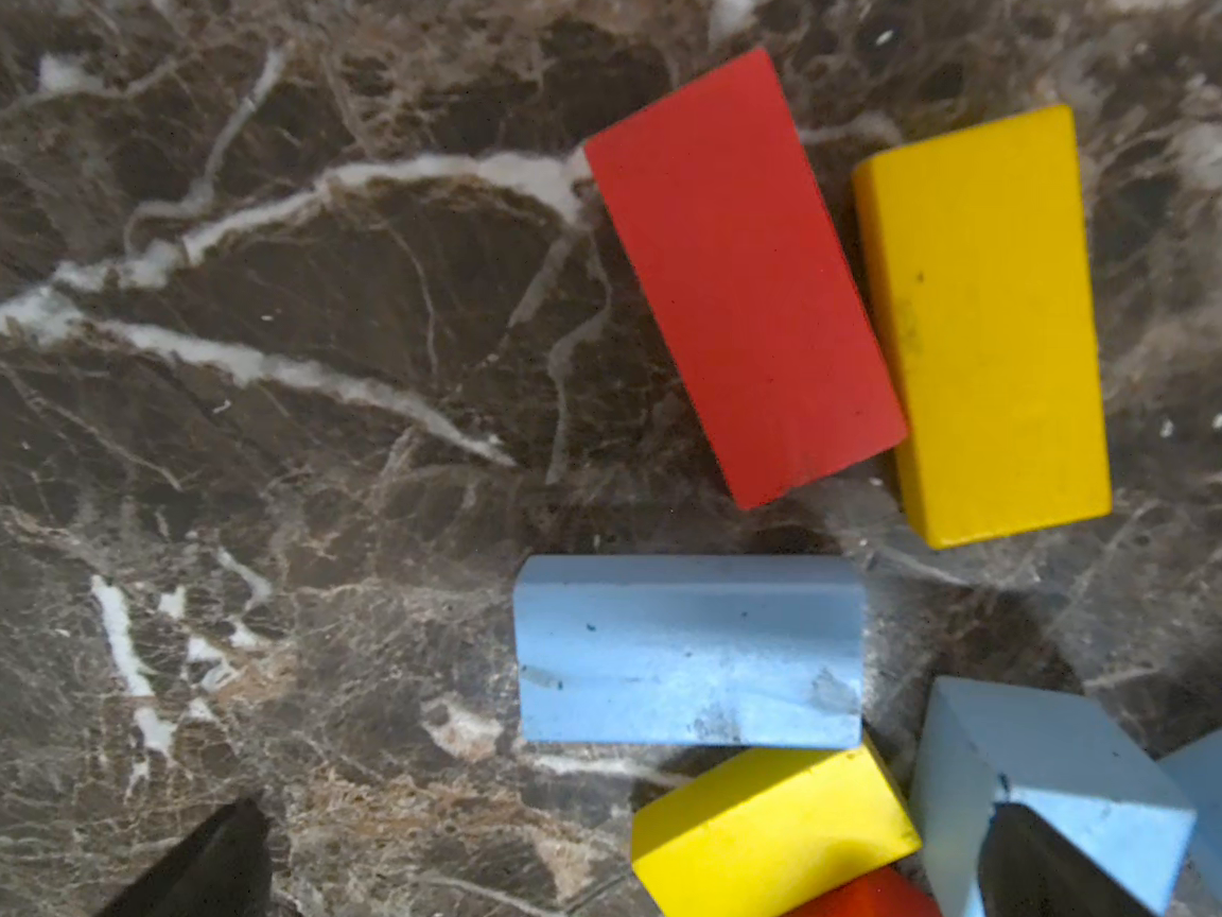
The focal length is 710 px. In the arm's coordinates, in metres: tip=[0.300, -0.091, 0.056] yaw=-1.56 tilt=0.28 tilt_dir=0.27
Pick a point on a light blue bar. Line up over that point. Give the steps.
Light blue bar: at (662, 647)
Going straight down, the gripper lands at: (637, 709)
Gap right in the picture ≈ 0.004 m
Gap up in the picture ≈ 0.011 m
Picture right, in the arm's axes = (cos(yaw), sin(yaw)) = (cos(-1.56), sin(-1.56)) = (0.011, -1.000)
Picture up, in the arm's axes = (-sin(yaw), cos(yaw)) = (1.000, 0.011)
Move = gap right × picture right + gap up × picture up = 0.004 × (0.011, -1.000) + 0.011 × (1.000, 0.011) = (0.011, -0.004) m
New position = tip + move = (0.300, -0.091) + (0.011, -0.004) = (0.311, -0.095) m
Length of the move = √(0.011² + (-0.004)²) = 0.012 m
Lined up to begin with (within 0.02 m)? 0.012 < 0.02, so yes
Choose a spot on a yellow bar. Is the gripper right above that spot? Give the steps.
Yellow bar: at (965, 201)
Going straight down, the gripper lands at: (637, 709)
Gap right in the picture ≈ 0.049 m
Gap up in the picture ≈ 0.079 m
Picture right, in the arm's axes = (cos(yaw), sin(yaw)) = (cos(-1.56), sin(-1.56)) = (0.011, -1.000)
Picture up, in the arm's axes = (-sin(yaw), cos(yaw)) = (1.000, 0.011)
Move = gap right × picture right + gap up × picture up = 0.049 × (0.011, -1.000) + 0.079 × (1.000, 0.011) = (0.080, -0.048) m
New position = tip + move = (0.300, -0.091) + (0.080, -0.048) = (0.380, -0.139) m
Length of the move = √(0.080² + (-0.048)²) = 0.093 m
Lined up (within 0.02 m)? 0.093 ≥ 0.02, so no
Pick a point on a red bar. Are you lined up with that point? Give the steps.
Red bar: at (704, 174)
Going straight down, the gripper lands at: (637, 709)
Gap right in the picture ≈ 0.011 m
Gap up in the picture ≈ 0.084 m
Picture right, in the arm's axes = (cos(yaw), sin(yaw)) = (cos(-1.56), sin(-1.56)) = (0.011, -1.000)
Picture up, in the arm's axes = (-sin(yaw), cos(yaw)) = (1.000, 0.011)
Move = gap right × picture right + gap up × picture up = 0.011 × (0.011, -1.000) + 0.084 × (1.000, 0.011) = (0.084, -0.010) m
New position = tip + move = (0.300, -0.091) + (0.084, -0.010) = (0.384, -0.101) m
Length of the move = √(0.084² + (-0.010)²) = 0.085 m
Lined up (within 0.02 m)? 0.085 ≥ 0.02, so no
